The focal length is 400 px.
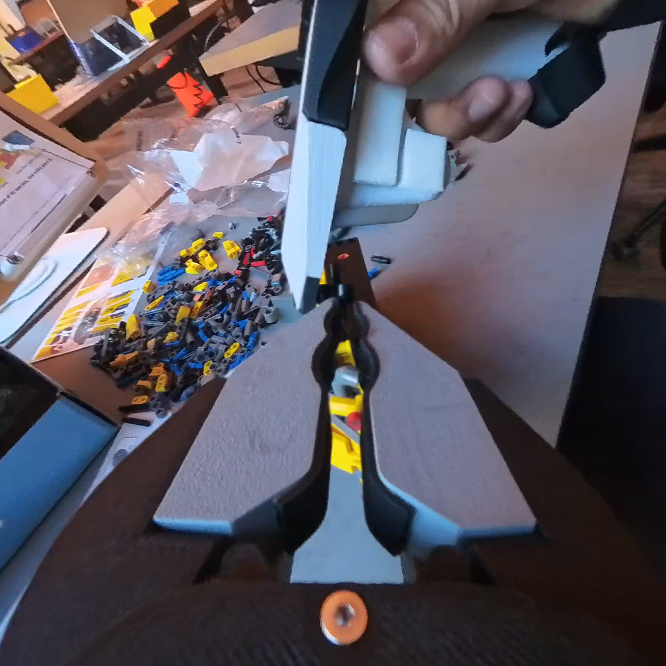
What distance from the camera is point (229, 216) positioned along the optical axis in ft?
1.586

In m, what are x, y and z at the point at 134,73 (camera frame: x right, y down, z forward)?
(-0.872, -1.144, 1.816)

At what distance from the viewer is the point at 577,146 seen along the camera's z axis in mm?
319

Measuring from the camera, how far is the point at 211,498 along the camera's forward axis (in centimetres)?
6.9

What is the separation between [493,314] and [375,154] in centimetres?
14.8

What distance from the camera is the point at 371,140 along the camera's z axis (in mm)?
140

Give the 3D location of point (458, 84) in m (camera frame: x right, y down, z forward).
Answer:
(0.052, -0.101, 0.162)

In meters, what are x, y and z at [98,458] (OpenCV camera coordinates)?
(-0.178, 0.096, 0.307)

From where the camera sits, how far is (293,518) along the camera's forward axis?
2.73 inches

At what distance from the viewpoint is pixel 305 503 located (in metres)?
0.070

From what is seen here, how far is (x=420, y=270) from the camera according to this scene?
0.299 metres

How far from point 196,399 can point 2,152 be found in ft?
2.058

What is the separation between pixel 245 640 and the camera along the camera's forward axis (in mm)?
47

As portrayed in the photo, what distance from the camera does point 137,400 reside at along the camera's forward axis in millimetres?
325
